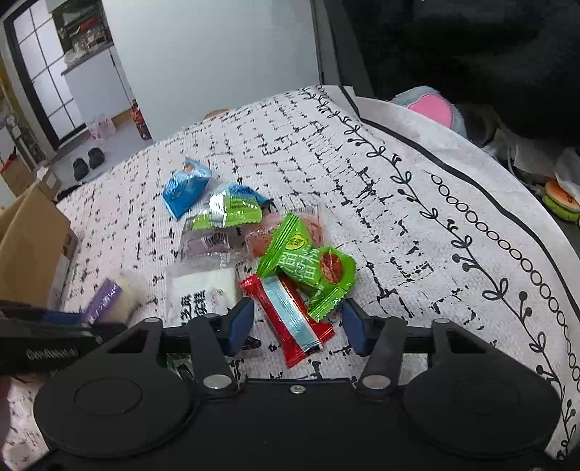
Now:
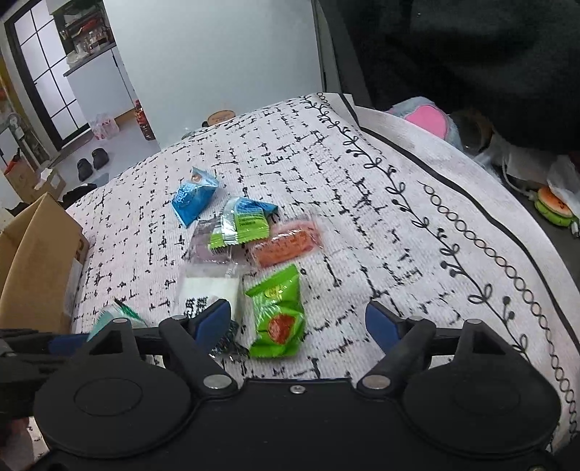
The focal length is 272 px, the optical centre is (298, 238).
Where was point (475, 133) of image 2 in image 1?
[479, 128]
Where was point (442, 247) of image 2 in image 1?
[453, 239]
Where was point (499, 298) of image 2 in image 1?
[516, 294]
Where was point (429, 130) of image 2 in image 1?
[434, 120]
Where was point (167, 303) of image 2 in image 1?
[155, 300]
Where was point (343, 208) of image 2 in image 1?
[345, 199]
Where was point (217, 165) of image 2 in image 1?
[211, 156]
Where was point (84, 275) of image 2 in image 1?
[71, 271]
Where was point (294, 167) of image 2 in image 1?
[292, 158]
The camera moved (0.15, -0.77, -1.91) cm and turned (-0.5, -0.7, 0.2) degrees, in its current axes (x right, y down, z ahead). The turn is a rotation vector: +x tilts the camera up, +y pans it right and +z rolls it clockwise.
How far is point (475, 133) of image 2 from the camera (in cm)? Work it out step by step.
Same point in image 1: (479, 128)
Lens distortion: too large to triangulate
Estimated depth ≈ 29.2 cm
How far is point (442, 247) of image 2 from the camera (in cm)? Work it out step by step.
Same point in image 1: (453, 239)
Lens distortion: too large to triangulate
Estimated depth ≈ 18.5 cm
